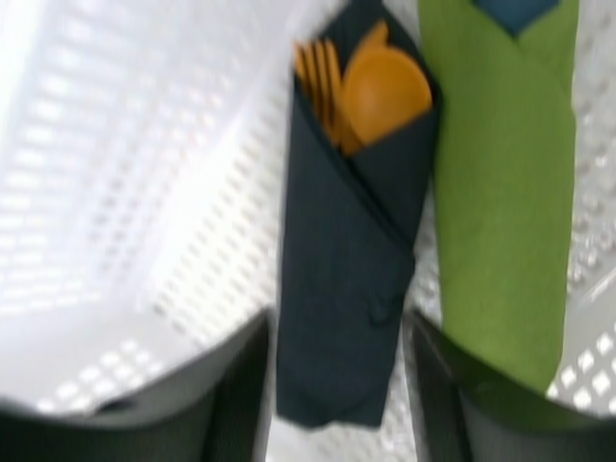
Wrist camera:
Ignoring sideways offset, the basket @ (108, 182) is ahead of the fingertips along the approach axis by 3.9 inches.
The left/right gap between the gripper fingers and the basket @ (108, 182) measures 4.6 inches to the left.
